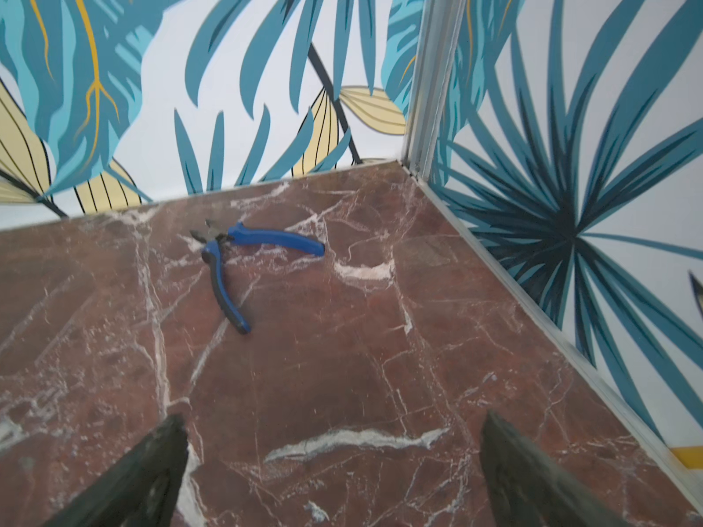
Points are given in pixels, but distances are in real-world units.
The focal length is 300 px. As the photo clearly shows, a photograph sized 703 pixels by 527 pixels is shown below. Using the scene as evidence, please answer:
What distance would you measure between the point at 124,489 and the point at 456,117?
47.0 centimetres

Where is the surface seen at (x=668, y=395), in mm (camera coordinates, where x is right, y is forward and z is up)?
(255, 260, -99)

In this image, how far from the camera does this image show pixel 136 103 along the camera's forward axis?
0.340 metres

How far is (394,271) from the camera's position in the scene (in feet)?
1.051

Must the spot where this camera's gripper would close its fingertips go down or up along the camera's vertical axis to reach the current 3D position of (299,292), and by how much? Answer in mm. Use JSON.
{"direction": "up", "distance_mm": 22}

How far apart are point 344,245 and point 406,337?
0.124m

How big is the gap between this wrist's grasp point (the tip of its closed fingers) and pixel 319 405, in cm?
14.2

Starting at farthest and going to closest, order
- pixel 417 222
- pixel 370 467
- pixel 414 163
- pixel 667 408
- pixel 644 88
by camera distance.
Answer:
pixel 414 163
pixel 417 222
pixel 667 408
pixel 644 88
pixel 370 467

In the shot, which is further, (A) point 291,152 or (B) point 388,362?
(A) point 291,152

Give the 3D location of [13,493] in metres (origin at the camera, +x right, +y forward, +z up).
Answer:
(-0.220, 0.179, -0.140)

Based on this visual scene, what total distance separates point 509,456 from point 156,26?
0.444 metres

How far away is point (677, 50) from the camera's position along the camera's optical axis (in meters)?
0.207

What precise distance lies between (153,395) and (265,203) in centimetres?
24.2

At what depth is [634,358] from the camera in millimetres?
276

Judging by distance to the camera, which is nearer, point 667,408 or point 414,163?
point 667,408

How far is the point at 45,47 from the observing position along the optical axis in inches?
11.11

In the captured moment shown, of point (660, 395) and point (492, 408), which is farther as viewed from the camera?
point (660, 395)

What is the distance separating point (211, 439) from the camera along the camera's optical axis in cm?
20.7

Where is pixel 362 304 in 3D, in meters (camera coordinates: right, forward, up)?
(0.009, 0.290, -0.036)

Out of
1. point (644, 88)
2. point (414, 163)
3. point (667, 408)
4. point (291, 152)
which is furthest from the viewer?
point (414, 163)

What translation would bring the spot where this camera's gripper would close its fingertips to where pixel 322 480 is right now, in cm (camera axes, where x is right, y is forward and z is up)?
(-1.4, 10.1, -8.4)

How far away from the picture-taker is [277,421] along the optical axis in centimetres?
21.7

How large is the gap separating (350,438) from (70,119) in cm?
44.5

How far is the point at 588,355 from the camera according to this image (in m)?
0.317

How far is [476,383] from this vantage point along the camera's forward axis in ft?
0.806

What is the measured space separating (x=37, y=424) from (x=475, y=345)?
0.349 meters

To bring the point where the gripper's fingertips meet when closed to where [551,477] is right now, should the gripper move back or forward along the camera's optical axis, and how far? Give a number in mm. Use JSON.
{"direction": "back", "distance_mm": 24}
